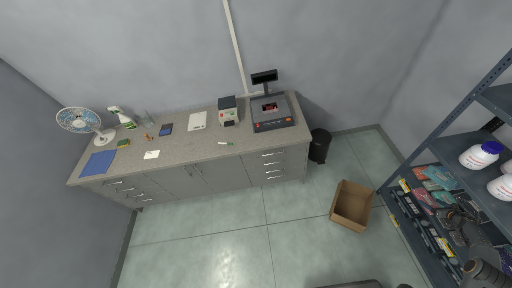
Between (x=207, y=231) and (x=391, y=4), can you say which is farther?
(x=207, y=231)

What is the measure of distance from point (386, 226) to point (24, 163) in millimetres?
2981

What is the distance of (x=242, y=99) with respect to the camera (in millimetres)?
1755

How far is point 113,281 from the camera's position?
1748mm

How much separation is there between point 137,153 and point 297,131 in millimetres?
1351

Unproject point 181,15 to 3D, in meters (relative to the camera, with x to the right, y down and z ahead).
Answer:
(-0.490, -0.845, 1.192)

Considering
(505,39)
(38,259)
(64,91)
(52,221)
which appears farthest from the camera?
(64,91)

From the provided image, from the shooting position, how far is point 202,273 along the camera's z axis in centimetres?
173.0

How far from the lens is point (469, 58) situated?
1.236 metres

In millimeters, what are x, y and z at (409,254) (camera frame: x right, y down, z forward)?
(1332, 959, 1573)

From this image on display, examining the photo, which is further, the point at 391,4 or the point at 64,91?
the point at 64,91

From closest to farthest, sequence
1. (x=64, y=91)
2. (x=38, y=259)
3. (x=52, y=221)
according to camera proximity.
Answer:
(x=38, y=259) → (x=52, y=221) → (x=64, y=91)

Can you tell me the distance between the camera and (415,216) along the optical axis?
1610 mm

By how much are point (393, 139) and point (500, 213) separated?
1329mm

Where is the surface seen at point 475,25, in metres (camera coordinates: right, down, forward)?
(1.417, -0.765, 1.171)

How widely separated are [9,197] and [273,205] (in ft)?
6.581

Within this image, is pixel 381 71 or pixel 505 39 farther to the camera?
pixel 381 71

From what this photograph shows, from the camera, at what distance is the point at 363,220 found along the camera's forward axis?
1.701m

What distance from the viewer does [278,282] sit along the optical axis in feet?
5.248

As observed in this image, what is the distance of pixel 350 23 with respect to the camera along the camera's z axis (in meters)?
1.351

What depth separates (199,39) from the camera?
131.7cm

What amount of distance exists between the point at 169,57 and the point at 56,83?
3.111 feet

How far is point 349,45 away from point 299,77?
0.452 metres
